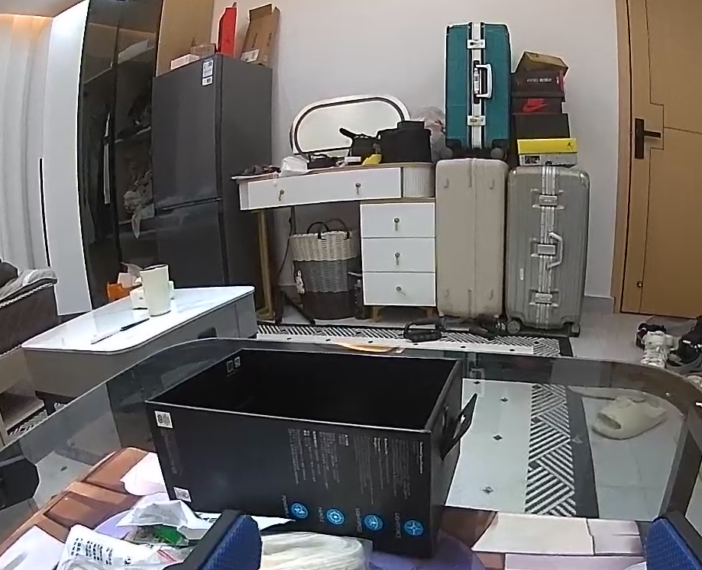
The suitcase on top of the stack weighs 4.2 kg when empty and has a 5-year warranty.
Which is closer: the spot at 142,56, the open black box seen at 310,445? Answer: the open black box seen at 310,445
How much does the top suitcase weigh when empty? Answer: The top suitcase weighs 4.2 kg when empty.
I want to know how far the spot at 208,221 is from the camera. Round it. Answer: 237 cm
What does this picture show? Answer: It shows a room with an open black box on a glass table in front, and a fridge, a white dressing table, stacked suitcases and a wooden door behind it.
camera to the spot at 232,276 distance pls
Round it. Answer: 242 cm
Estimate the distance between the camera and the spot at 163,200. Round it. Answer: 248 cm
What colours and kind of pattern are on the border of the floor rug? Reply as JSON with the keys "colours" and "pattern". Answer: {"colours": ["black", "white"], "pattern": "geometric diagonal stripes"}
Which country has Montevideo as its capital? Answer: Montevideo is the capital of Uruguay.
